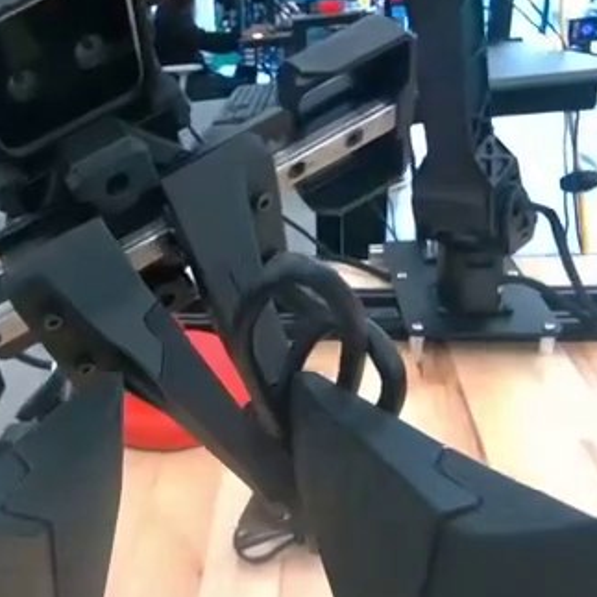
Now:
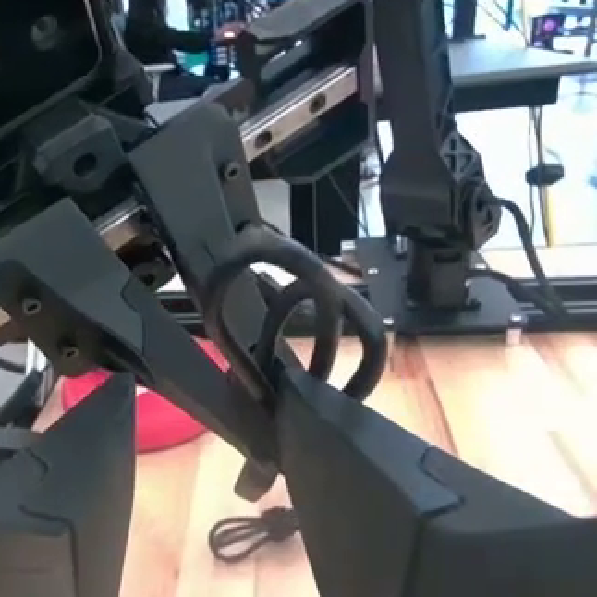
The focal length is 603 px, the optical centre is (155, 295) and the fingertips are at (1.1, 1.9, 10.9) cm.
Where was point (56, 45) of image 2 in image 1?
[99, 64]
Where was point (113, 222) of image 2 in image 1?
[140, 242]
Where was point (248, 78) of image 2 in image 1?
[286, 108]
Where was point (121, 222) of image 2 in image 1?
[148, 242]
